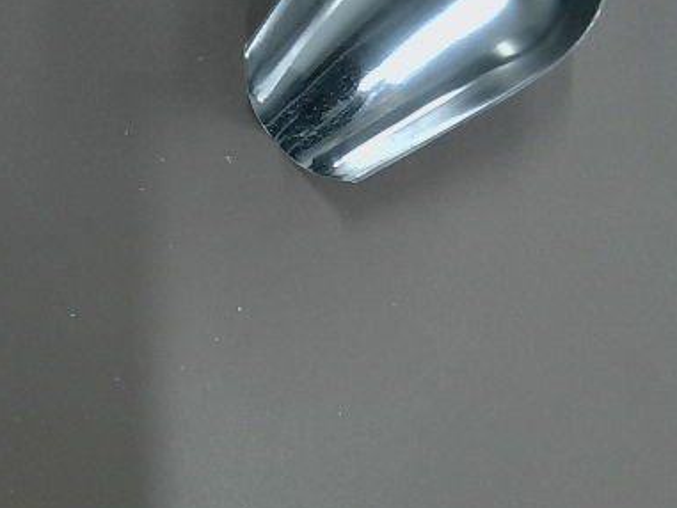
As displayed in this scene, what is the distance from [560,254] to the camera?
0.352 m

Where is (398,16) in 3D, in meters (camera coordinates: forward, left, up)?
(0.320, -0.023, 0.092)

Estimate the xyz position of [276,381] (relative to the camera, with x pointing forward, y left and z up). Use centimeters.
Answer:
(34.5, 2.6, -5.3)

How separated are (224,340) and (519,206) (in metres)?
0.135

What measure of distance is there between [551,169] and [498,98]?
4.7cm

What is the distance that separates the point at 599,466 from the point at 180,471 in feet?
0.580

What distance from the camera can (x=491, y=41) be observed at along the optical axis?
1.061ft

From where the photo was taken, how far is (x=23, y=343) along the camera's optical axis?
33.6 centimetres

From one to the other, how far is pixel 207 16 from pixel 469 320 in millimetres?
168

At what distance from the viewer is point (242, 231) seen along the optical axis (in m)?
0.342

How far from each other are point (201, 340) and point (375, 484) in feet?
0.313

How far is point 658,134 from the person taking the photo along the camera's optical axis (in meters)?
0.353

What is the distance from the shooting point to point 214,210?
1.116 feet

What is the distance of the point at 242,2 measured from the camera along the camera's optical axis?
1.108 ft

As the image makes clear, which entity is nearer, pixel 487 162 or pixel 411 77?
pixel 411 77

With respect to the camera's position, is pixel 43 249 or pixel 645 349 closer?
pixel 43 249

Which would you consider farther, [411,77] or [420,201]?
[420,201]

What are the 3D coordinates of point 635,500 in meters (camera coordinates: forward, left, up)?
(0.359, -0.124, -0.104)

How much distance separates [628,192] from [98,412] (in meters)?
0.240

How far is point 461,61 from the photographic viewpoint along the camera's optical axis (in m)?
0.324

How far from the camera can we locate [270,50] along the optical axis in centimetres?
32.3
